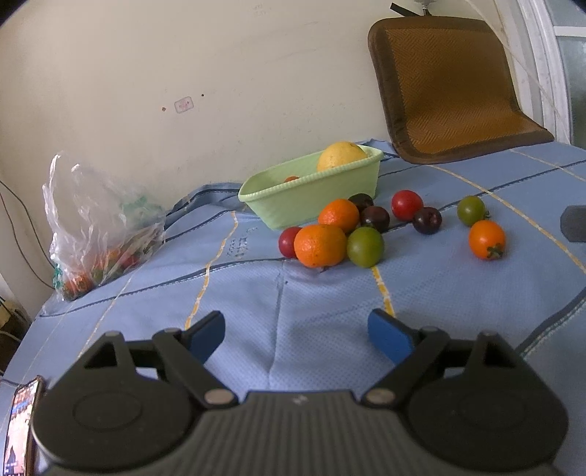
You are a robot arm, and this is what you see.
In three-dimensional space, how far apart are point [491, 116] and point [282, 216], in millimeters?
504 millimeters
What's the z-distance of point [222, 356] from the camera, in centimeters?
17 centimeters
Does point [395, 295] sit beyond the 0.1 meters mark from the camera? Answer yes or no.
yes
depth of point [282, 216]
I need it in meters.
0.30 meters
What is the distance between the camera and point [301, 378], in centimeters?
14 centimeters
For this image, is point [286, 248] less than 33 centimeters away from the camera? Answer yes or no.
yes
